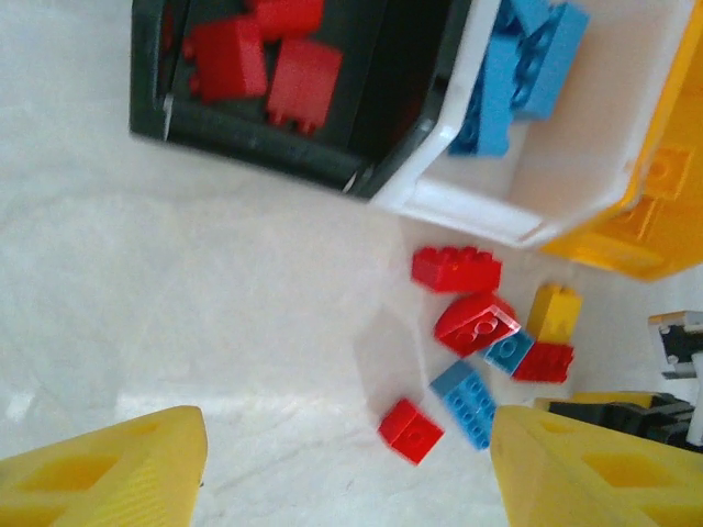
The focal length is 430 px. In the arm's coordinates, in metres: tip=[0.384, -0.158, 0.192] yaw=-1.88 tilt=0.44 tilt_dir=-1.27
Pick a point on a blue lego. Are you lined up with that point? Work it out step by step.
Blue lego: at (459, 387)
Going straight down, the gripper lands at: (238, 269)
Error right in the picture ≈ 0.144 m
Error up in the picture ≈ -0.093 m
Picture right, in the arm's axes = (cos(yaw), sin(yaw)) = (cos(-1.88), sin(-1.88)) = (-0.304, -0.953)
Picture up, in the arm's axes = (-sin(yaw), cos(yaw)) = (0.953, -0.304)
Move = error right × picture right + error up × picture up = 0.144 × (-0.304, -0.953) + (-0.093) × (0.953, -0.304) = (-0.132, -0.109) m
New position = tip + move = (0.384, -0.158) + (-0.132, -0.109) = (0.252, -0.267) m
Length of the move = √((-0.132)² + (-0.109)²) = 0.171 m
Lined up (within 0.02 m)? 0.171 ≥ 0.02, so no
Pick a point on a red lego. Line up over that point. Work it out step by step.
Red lego: at (409, 433)
Going straight down, the gripper lands at: (238, 269)
Error right in the picture ≈ 0.104 m
Error up in the picture ≈ -0.119 m
Picture right, in the arm's axes = (cos(yaw), sin(yaw)) = (cos(-1.88), sin(-1.88)) = (-0.304, -0.953)
Picture up, in the arm's axes = (-sin(yaw), cos(yaw)) = (0.953, -0.304)
Move = error right × picture right + error up × picture up = 0.104 × (-0.304, -0.953) + (-0.119) × (0.953, -0.304) = (-0.145, -0.063) m
New position = tip + move = (0.384, -0.158) + (-0.145, -0.063) = (0.239, -0.221) m
Length of the move = √((-0.145)² + (-0.063)²) = 0.158 m
Lined up already (within 0.02 m)? 0.158 ≥ 0.02, so no
